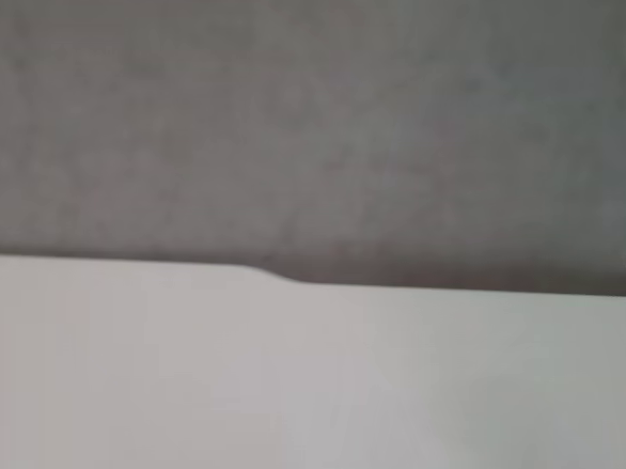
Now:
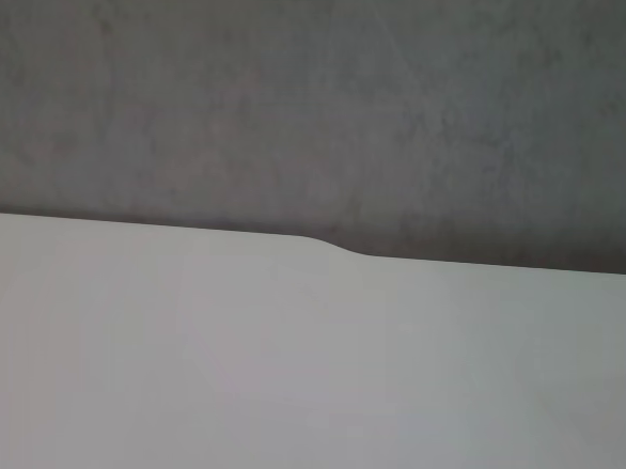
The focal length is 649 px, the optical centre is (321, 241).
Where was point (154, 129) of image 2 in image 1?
[78, 162]
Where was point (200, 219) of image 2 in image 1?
[131, 251]
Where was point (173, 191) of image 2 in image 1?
[101, 223]
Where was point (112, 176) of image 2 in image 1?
[37, 210]
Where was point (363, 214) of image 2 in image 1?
[297, 241]
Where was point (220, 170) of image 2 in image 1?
[149, 201]
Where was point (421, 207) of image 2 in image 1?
[354, 234]
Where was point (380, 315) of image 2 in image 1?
[312, 346]
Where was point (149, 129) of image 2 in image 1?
[73, 162]
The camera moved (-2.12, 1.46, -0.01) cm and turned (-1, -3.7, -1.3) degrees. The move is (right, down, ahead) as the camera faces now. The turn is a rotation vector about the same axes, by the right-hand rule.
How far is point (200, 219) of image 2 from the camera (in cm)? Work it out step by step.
In image 1: (131, 251)
Lens distortion: small
With the camera's turn undone = (131, 251) rotated by (1, 3.7, 1.3) degrees = (176, 236)
Disparity in x = 176 - 200 = -24 px
Pixels from centre = 176 - 321 = -145 px
Depth = (focal length × move right - pixels from centre × move ahead) / disparity = (649 × (-2.12) - (-145) × (-0.01)) / (-24) = (-1375.88 - 1.45) / (-24) = -1377.33 / (-24) = 57.4 cm
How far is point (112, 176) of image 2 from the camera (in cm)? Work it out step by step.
In image 1: (37, 210)
Lens distortion: small
With the camera's turn undone = (37, 210) rotated by (1, 3.7, 1.3) degrees = (86, 194)
Disparity in x = 86 - 112 = -26 px
Pixels from centre = 86 - 321 = -235 px
Depth = (focal length × move right - pixels from centre × move ahead) / disparity = (649 × (-2.12) - (-235) × (-0.01)) / (-26) = (-1375.88 - 2.35) / (-26) = -1378.23 / (-26) = 53.0 cm
